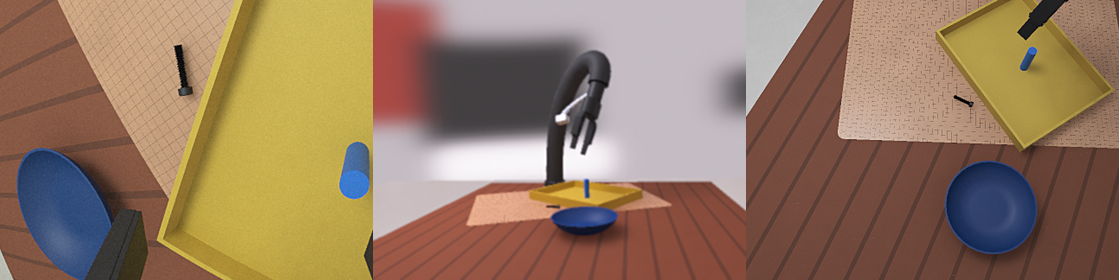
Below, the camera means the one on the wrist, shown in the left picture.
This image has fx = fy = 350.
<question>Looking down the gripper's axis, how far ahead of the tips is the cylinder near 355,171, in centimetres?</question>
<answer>It's 7.8 centimetres.</answer>
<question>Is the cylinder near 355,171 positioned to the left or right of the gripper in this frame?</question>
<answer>My answer: right.</answer>
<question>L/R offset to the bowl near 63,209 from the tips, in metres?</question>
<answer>That's 0.226 metres to the left.</answer>
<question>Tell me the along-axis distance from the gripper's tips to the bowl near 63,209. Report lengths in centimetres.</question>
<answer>22.2 centimetres or so.</answer>
